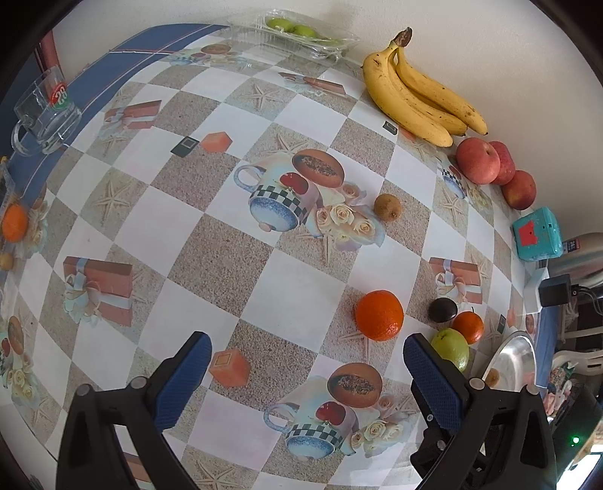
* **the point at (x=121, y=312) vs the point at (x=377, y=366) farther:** point at (x=377, y=366)
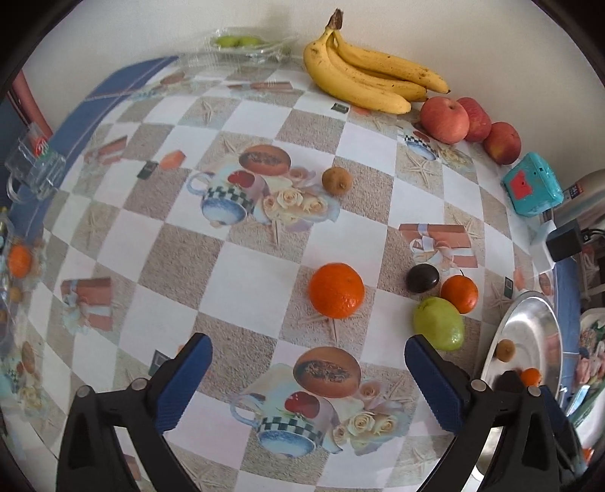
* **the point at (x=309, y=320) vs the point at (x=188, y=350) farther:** point at (x=309, y=320)
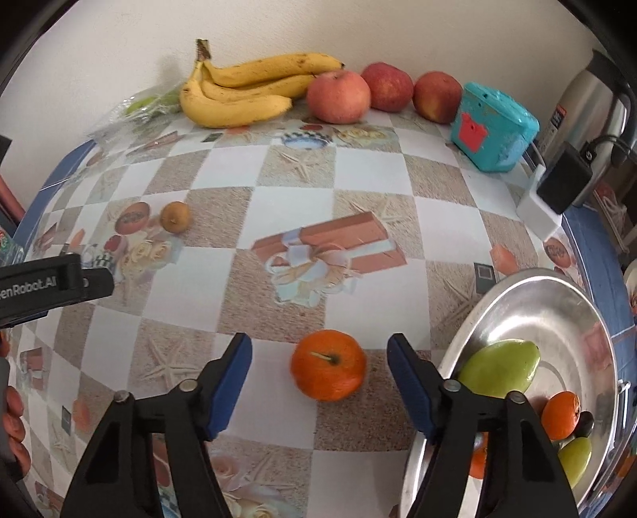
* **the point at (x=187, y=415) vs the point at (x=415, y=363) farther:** point at (x=415, y=363)
